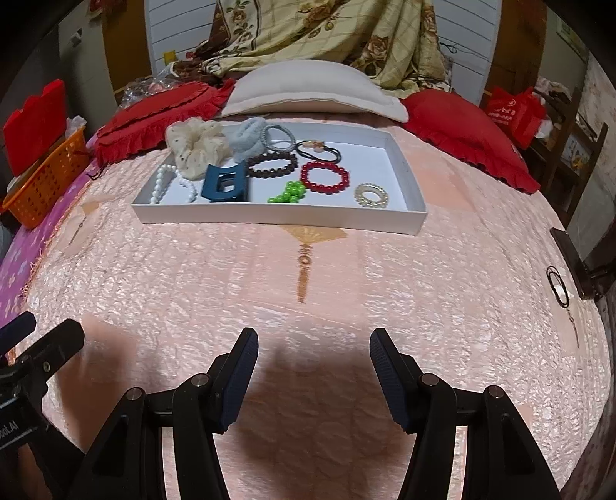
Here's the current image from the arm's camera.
**At which pixel can you see a bed, and how far away, in centimeters? Not visible? Then just say none.**
(346, 277), 20.7 centimetres

**The surface at (259, 413) — depth? Give it in centimeters. Leave out the unit.**
14.3

**Give a pixel on a white tray, and its distance along the optical axis in centimeters. Not visible? Then just say none.**
(277, 219), 23.3 centimetres

